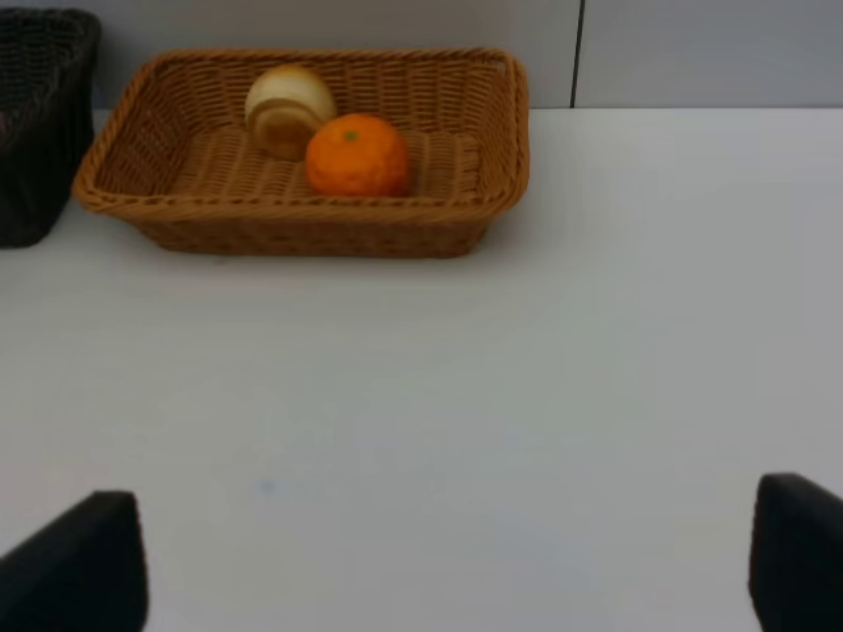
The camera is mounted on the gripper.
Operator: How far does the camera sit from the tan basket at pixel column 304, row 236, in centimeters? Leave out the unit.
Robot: 52.1
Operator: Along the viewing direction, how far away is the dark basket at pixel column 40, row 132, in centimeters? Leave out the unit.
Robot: 52.7
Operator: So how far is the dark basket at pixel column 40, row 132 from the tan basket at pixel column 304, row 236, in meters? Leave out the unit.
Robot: 0.187
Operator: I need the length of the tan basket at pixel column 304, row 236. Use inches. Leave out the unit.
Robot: 11.5
